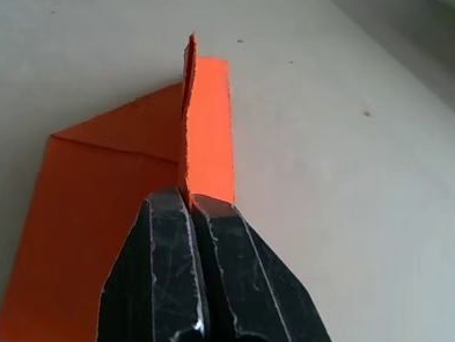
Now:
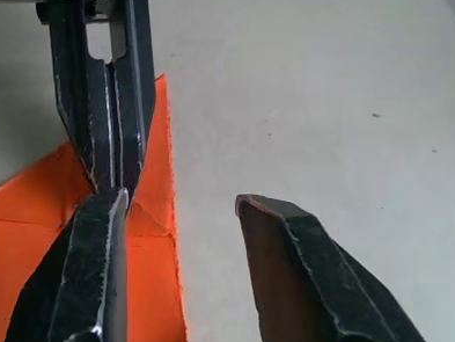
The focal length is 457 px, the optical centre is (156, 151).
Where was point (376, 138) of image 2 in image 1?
[244, 59]
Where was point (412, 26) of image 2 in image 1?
out of view
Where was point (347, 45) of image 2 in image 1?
out of view
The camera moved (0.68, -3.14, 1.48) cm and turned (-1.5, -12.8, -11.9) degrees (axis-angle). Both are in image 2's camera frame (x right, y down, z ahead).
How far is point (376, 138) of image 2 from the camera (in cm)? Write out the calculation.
Match in image 1: (244, 59)
Lens distortion: small
Without the rotation = (244, 59) rotated by (1.5, 12.8, 11.9) degrees = (377, 72)
Parallax in y = 72 − 138 = -66 px
Pixels from centre = 72 − 151 = -79 px
Depth = (focal length × move down − pixels from centre × move ahead) ÷ parallax = (457 × (-3.14) − (-79) × 1.48) ÷ (-66) = (-1434.98 − (-116.92)) ÷ (-66) = -1318.06 ÷ (-66) = 20.0 cm
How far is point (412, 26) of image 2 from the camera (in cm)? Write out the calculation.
Match in image 1: out of view, so can't triangulate
Estimated depth ≈ 26.0 cm
